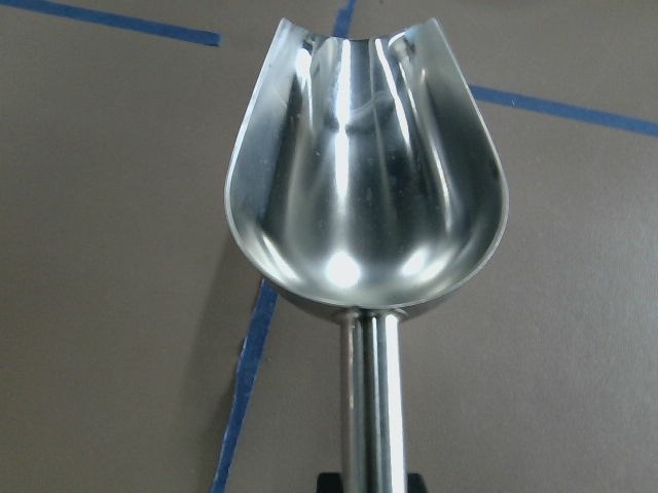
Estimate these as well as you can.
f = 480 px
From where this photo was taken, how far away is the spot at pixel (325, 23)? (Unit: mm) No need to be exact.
Approx. 308 millimetres

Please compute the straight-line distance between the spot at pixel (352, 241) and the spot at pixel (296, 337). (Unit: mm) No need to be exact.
Approx. 71 millimetres

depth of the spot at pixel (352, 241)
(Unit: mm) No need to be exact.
Approx. 192 millimetres

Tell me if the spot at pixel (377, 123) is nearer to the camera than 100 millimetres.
No

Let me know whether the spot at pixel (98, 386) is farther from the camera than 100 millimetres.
Yes

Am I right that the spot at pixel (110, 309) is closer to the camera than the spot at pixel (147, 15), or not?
Yes

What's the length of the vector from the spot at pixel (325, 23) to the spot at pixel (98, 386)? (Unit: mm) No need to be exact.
Approx. 251 millimetres

